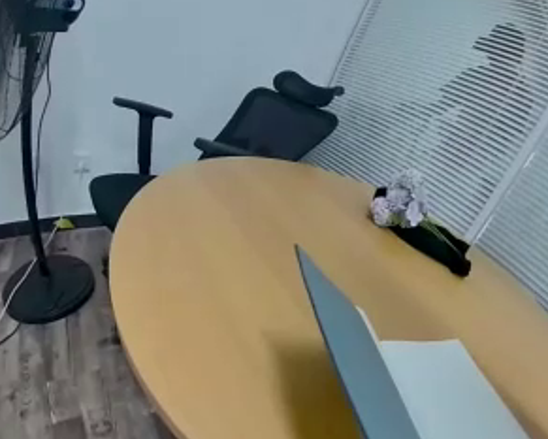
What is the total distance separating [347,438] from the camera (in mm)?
167

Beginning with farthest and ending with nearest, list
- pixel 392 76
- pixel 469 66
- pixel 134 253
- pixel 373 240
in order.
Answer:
pixel 392 76 > pixel 469 66 > pixel 373 240 > pixel 134 253

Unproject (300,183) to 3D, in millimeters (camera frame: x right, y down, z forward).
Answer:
(62, -87, 715)

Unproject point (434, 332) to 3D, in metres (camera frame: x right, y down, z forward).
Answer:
(0.211, 0.146, 0.316)

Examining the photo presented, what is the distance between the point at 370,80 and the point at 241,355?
1.478m

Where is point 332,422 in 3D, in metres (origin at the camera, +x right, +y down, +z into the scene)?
(0.036, 0.154, 0.178)

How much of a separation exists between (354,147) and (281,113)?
381 millimetres

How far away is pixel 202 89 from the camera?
5.080 feet

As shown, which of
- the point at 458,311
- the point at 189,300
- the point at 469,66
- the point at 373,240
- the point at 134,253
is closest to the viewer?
the point at 189,300

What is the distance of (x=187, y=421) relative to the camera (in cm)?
16.3

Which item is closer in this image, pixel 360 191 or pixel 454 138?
pixel 360 191

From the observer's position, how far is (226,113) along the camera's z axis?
163.8 cm

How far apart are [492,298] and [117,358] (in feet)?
3.998

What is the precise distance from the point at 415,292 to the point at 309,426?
0.307m

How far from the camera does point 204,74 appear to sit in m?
1.515

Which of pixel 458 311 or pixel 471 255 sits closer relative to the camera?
pixel 458 311

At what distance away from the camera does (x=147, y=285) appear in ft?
0.902

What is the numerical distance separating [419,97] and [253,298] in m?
1.199

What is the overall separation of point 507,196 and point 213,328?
39.13 inches

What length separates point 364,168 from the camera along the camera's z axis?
1.347m

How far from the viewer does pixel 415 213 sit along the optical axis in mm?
568

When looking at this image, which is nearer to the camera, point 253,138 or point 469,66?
point 469,66

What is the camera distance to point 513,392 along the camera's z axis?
0.763ft
